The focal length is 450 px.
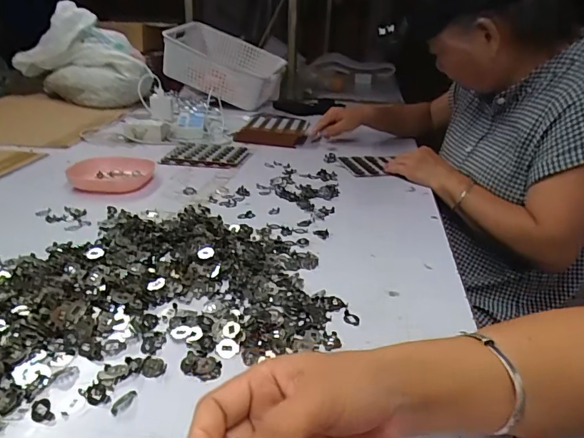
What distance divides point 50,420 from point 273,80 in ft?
4.318

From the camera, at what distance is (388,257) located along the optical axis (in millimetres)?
591

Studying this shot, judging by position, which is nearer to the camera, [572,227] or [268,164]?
[572,227]

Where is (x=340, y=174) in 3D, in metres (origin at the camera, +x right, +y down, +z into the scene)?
(0.097, -0.090, 0.896)

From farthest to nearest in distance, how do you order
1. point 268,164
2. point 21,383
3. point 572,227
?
point 268,164
point 572,227
point 21,383

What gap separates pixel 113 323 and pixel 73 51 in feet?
4.307

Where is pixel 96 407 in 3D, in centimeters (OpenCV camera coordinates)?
(-15.4, 14.9, 35.3)

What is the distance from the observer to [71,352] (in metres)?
0.405

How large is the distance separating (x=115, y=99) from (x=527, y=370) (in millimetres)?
1378

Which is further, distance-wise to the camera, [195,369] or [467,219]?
[467,219]

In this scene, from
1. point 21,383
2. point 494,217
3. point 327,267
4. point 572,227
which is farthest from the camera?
point 494,217

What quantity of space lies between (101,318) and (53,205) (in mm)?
337

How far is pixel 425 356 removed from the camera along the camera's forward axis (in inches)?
11.83

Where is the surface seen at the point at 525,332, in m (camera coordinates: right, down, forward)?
(0.168, 0.082, 0.323)

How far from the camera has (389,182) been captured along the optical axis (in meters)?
0.880

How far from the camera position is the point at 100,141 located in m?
1.062

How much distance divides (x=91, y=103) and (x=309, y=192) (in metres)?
0.964

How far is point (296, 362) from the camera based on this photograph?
269 mm

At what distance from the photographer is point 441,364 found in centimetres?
30.0

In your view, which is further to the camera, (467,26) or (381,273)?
(467,26)

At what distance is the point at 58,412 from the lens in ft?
1.134

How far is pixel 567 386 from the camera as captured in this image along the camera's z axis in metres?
0.310

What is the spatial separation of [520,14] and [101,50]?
4.136 ft
